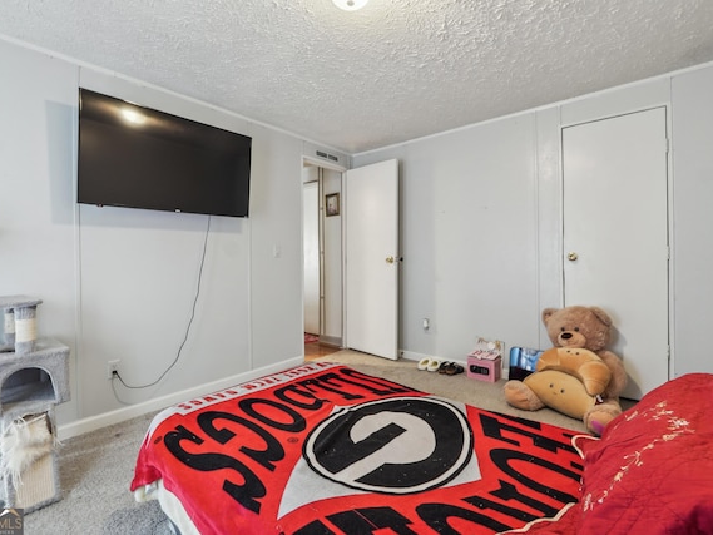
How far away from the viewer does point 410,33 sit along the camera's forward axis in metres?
2.00

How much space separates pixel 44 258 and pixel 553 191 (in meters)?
3.78

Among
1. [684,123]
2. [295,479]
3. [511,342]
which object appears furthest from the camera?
[511,342]

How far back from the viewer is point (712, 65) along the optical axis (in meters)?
2.45

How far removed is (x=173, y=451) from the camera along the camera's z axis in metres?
1.25

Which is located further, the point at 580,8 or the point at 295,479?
the point at 580,8

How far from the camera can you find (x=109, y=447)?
6.80ft

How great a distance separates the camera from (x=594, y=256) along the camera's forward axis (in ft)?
9.51

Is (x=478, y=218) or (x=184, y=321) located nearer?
(x=184, y=321)

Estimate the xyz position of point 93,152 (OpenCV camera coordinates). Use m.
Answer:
(-1.64, -0.72, 2.12)

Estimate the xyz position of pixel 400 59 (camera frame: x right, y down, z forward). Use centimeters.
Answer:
(28, -133, 226)

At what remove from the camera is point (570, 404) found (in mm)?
2419

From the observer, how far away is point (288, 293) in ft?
11.7

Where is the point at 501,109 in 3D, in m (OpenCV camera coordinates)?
(1.26, -1.38, 3.12)

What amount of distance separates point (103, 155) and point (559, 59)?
299cm

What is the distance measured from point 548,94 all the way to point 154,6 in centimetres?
278

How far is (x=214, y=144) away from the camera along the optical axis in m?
2.72

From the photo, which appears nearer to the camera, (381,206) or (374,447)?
(374,447)

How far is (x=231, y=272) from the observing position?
3050mm

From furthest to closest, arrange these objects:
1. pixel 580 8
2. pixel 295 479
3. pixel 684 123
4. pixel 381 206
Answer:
1. pixel 381 206
2. pixel 684 123
3. pixel 580 8
4. pixel 295 479

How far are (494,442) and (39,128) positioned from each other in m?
2.95

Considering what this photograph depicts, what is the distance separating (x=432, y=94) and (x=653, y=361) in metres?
2.62

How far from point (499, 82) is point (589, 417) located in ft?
7.69
